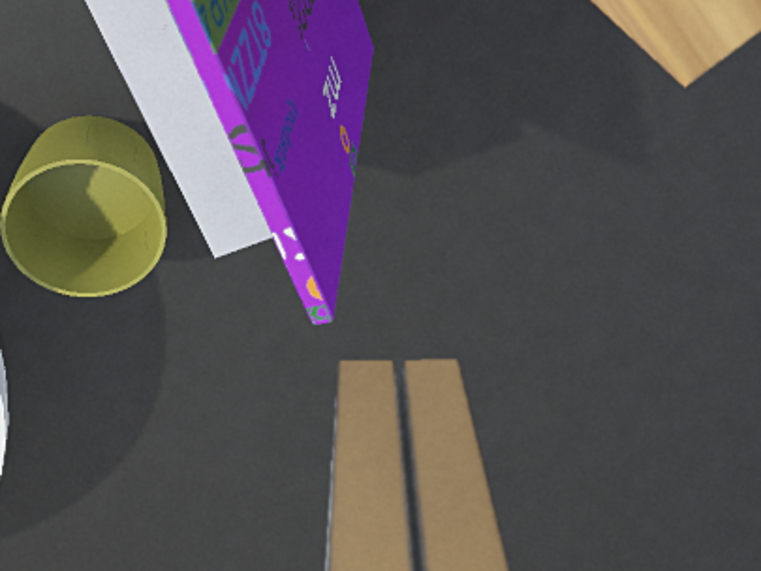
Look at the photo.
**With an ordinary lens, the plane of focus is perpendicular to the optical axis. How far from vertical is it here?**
53 deg

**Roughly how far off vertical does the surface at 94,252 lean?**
5 deg

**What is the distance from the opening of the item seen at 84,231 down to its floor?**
32 mm

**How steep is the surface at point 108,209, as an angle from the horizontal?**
0 deg

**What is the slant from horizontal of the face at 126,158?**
87 deg

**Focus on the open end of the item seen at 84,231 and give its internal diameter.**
52 mm

